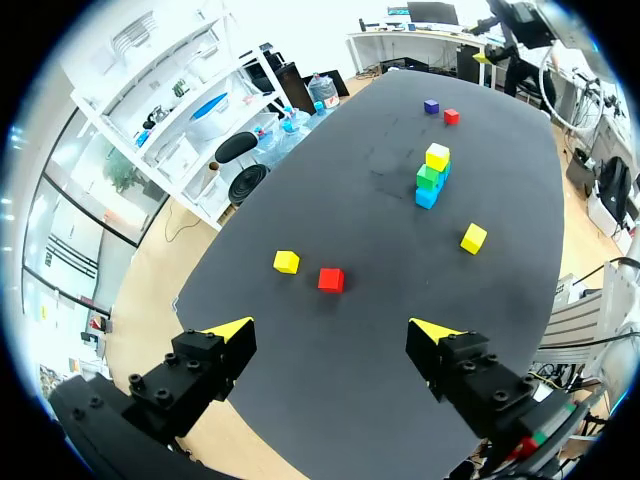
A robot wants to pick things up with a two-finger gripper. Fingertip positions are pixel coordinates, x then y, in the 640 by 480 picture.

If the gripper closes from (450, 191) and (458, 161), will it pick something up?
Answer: No

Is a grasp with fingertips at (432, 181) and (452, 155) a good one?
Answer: Yes

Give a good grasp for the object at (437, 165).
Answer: [[421, 159], [450, 171]]

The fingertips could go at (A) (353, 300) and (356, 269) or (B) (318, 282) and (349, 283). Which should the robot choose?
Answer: B

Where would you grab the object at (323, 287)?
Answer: [[331, 304], [333, 262]]

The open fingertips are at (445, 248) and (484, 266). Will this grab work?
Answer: No

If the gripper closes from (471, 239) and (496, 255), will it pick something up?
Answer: No

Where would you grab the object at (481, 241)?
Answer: [[458, 233], [484, 250]]

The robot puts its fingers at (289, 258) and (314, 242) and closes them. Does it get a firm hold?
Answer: No

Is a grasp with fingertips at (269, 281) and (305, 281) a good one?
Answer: No

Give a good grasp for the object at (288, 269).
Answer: [[278, 273], [302, 257]]

